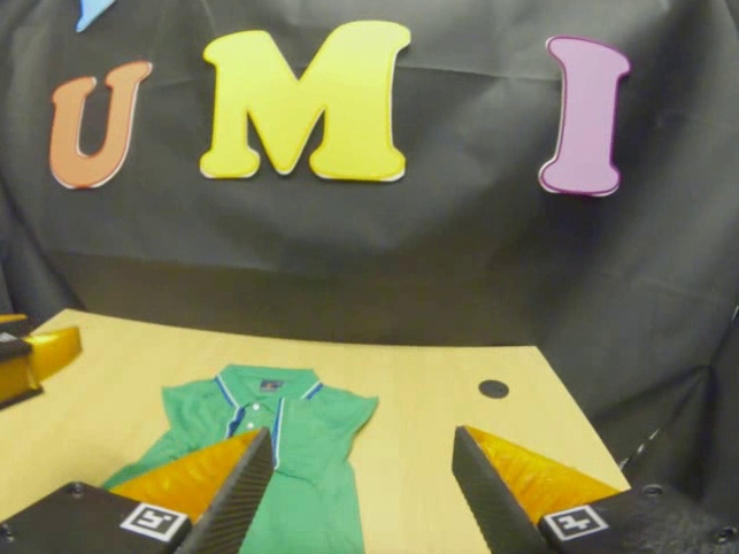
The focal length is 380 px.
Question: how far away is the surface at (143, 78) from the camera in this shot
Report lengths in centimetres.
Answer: Estimated at 50.5 centimetres.

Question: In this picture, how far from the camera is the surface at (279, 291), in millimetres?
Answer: 651 millimetres.

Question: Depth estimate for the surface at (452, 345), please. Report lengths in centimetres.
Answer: It's about 72.7 centimetres away.

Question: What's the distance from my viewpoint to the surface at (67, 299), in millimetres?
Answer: The surface at (67, 299) sits about 694 millimetres away.

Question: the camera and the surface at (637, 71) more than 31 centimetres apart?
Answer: Yep

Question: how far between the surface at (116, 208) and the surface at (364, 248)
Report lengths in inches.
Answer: Just about 19.7 inches.

